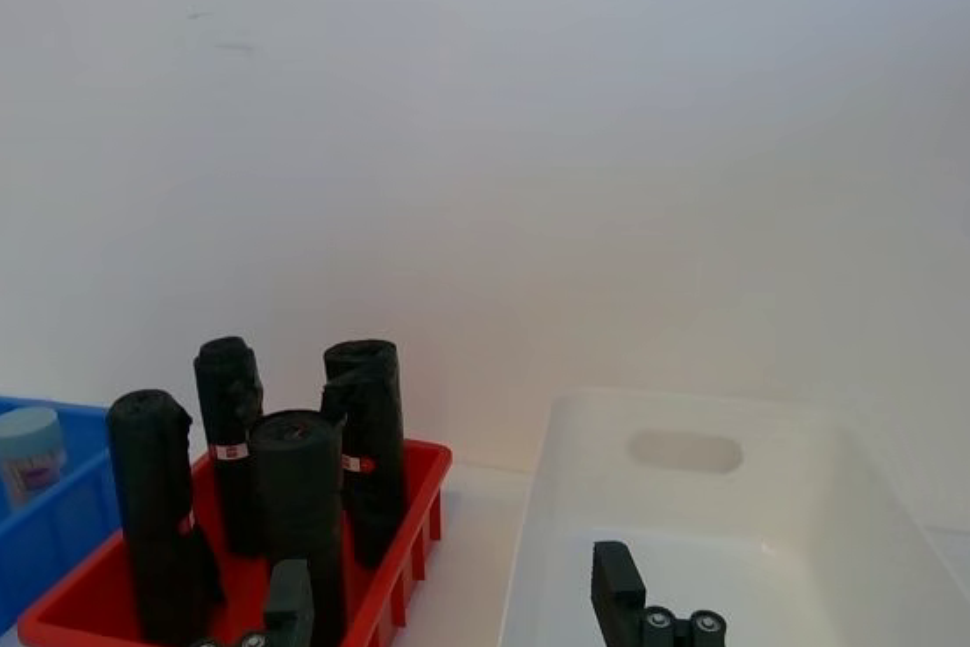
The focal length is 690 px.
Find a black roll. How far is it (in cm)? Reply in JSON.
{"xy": [176, 574], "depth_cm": 39.6}
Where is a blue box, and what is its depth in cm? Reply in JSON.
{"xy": [0, 556], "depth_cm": 42.5}
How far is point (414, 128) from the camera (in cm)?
53.2
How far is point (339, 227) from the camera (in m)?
0.580
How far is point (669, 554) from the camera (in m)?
0.501
